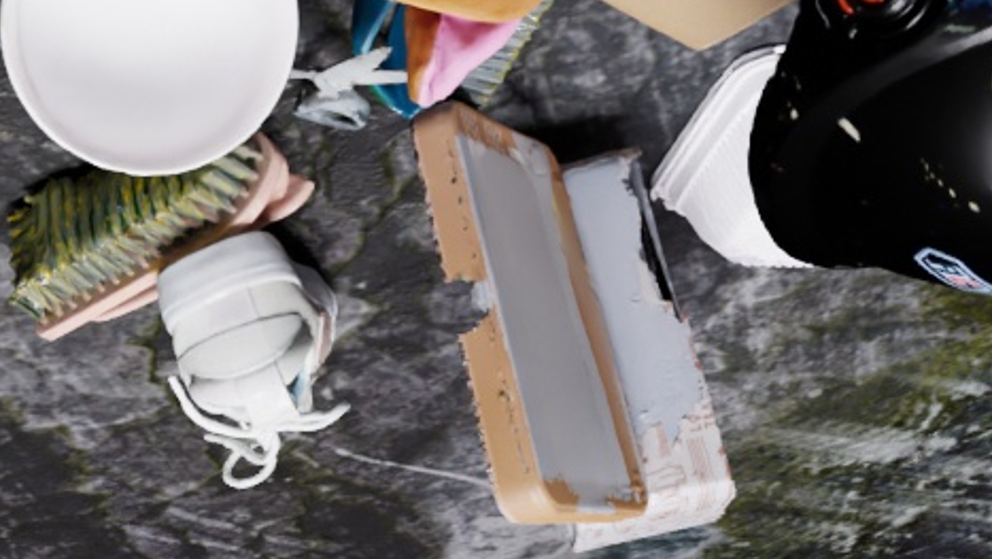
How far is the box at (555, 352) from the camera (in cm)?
90.1
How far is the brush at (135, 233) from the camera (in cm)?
91.7
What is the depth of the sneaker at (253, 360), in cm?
96.8
